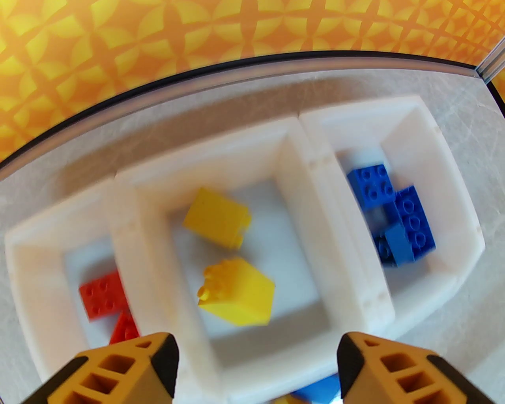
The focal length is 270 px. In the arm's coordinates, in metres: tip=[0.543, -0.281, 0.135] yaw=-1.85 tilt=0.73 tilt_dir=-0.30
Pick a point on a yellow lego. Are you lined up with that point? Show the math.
Yellow lego: at (235, 292)
Going straight down, the gripper lands at: (235, 312)
Gap right in the picture ~ 0.001 m
Gap up in the picture ~ 0.013 m
Picture right, in the arm's axes = (cos(yaw), sin(yaw)) = (cos(-1.85), sin(-1.85)) = (-0.276, -0.961)
Picture up, in the arm's axes = (-sin(yaw), cos(yaw)) = (0.961, -0.276)
Move = gap right * picture right + gap up * picture up = 0.001 * (-0.276, -0.961) + 0.013 * (0.961, -0.276) = (0.012, -0.005) m
New position = tip + move = (0.543, -0.281) + (0.012, -0.005) = (0.555, -0.286) m
Length of the move = sqrt(0.012**2 + (-0.005)**2) = 0.013 m
Lined up (within 0.02 m)? 0.013 < 0.02, so yes
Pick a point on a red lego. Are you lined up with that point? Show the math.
Red lego: at (102, 296)
Going straight down, the gripper lands at: (235, 312)
Gap right in the picture ~ -0.110 m
Gap up in the picture ~ 0.001 m
Picture right, in the arm's axes = (cos(yaw), sin(yaw)) = (cos(-1.85), sin(-1.85)) = (-0.276, -0.961)
Picture up, in the arm's axes = (-sin(yaw), cos(yaw)) = (0.961, -0.276)
Move = gap right * picture right + gap up * picture up = -0.110 * (-0.276, -0.961) + 0.001 * (0.961, -0.276) = (0.031, 0.105) m
New position = tip + move = (0.543, -0.281) + (0.031, 0.105) = (0.574, -0.176) m
Length of the move = sqrt(0.031**2 + 0.105**2) = 0.109 m
Lined up (within 0.02 m)? 0.109 >= 0.02, so no
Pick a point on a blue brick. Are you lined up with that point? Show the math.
Blue brick: at (371, 184)
Going straight down, the gripper lands at: (235, 312)
Gap right in the picture ~ 0.105 m
Gap up in the picture ~ 0.088 m
Picture right, in the arm's axes = (cos(yaw), sin(yaw)) = (cos(-1.85), sin(-1.85)) = (-0.276, -0.961)
Picture up, in the arm's axes = (-sin(yaw), cos(yaw)) = (0.961, -0.276)
Move = gap right * picture right + gap up * picture up = 0.105 * (-0.276, -0.961) + 0.088 * (0.961, -0.276) = (0.056, -0.125) m
New position = tip + move = (0.543, -0.281) + (0.056, -0.125) = (0.599, -0.406) m
Length of the move = sqrt(0.056**2 + (-0.125)**2) = 0.137 m
Lined up (within 0.02 m)? 0.137 >= 0.02, so no
